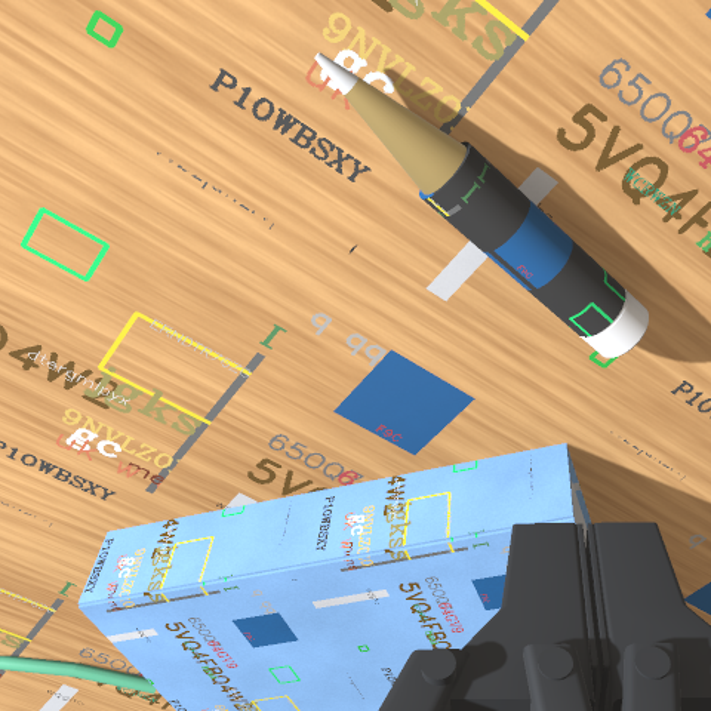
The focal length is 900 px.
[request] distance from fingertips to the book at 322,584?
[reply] Approx. 17.3 centimeters
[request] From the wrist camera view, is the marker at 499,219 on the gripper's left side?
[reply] Yes
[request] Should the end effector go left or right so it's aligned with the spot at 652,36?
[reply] Right
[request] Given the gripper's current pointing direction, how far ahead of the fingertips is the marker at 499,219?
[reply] Approx. 10.4 centimeters
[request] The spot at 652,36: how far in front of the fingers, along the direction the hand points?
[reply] Approx. 12.2 centimeters
